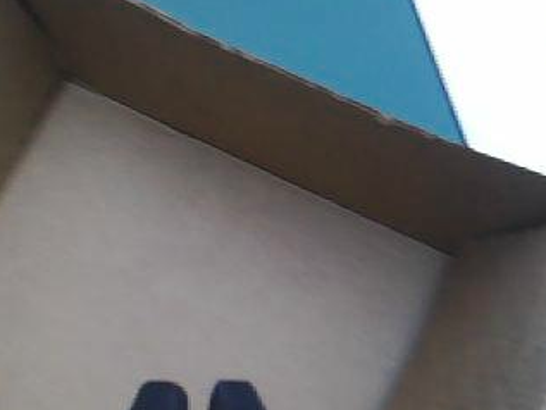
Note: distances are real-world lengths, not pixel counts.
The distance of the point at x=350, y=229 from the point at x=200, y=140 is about 9.1cm.
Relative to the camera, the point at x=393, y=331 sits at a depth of 41.1cm.
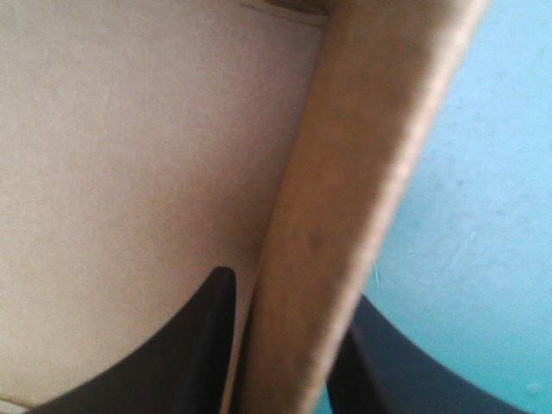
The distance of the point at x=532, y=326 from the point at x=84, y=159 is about 16.9cm.
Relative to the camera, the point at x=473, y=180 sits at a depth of 14.4cm.
